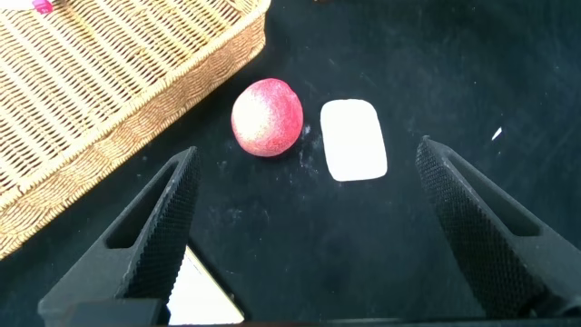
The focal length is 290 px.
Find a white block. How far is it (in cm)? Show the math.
Location: (356, 155)
Edge pixels: (347, 100), (359, 179)
Size in pixels = sqrt((359 - 347)^2 + (179 - 100)^2) = 80 px
Real size: about 8.9 cm
Distance from the camera = focal length * real size / size in pixels = 290 * 8.9 / 80 = 32.3 cm
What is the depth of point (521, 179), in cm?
33.8
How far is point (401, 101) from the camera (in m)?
0.343
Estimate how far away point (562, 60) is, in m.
0.390
